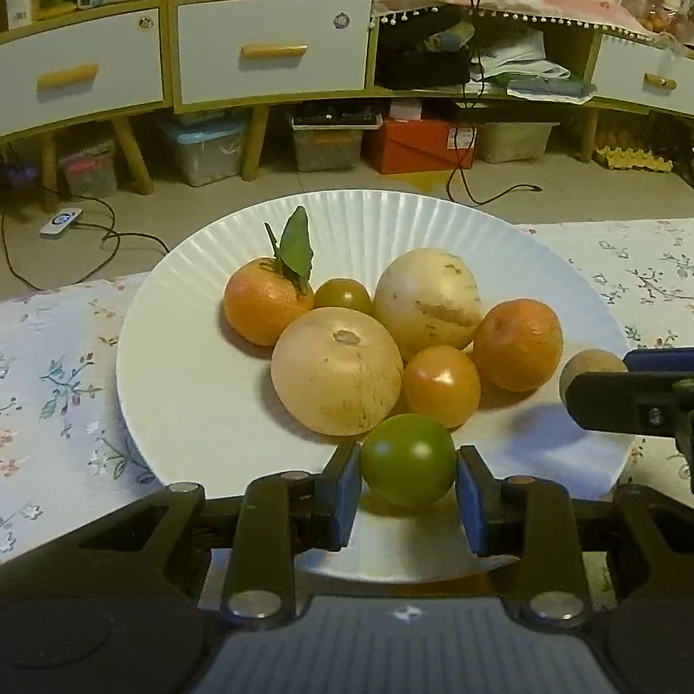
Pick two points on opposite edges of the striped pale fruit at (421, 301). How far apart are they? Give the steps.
Real span ≈ 4.5 cm
Edges: (374, 311), (478, 291)
Span in the image = sqrt((478 - 374)^2 + (311 - 291)^2) = 106 px
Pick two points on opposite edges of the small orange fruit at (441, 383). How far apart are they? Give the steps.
Real span ≈ 3.2 cm
Edges: (405, 367), (479, 401)
Span in the image = sqrt((479 - 405)^2 + (401 - 367)^2) = 81 px
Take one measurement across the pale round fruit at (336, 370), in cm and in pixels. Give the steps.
Real span ≈ 4.8 cm
Edges: (284, 407), (390, 334)
Span in the image = sqrt((390 - 284)^2 + (407 - 334)^2) = 129 px
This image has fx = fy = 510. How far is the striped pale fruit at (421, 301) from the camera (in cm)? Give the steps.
Depth = focal length * real span / span in the image = 510 * 4.5 / 106 = 21.7 cm
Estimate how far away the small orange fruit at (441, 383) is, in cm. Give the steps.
Depth = focal length * real span / span in the image = 510 * 3.2 / 81 = 20.1 cm
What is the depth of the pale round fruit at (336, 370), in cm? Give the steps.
Depth = focal length * real span / span in the image = 510 * 4.8 / 129 = 19.0 cm
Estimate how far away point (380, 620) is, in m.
0.057
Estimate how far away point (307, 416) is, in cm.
18.4
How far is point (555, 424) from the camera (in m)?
0.193
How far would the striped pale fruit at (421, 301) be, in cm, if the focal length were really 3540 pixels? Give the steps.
Depth = focal length * real span / span in the image = 3540 * 4.5 / 106 = 150.3 cm
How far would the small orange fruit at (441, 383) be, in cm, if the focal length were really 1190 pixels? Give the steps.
Depth = focal length * real span / span in the image = 1190 * 3.2 / 81 = 47.0 cm
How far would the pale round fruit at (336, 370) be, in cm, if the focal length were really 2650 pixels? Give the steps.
Depth = focal length * real span / span in the image = 2650 * 4.8 / 129 = 98.6 cm
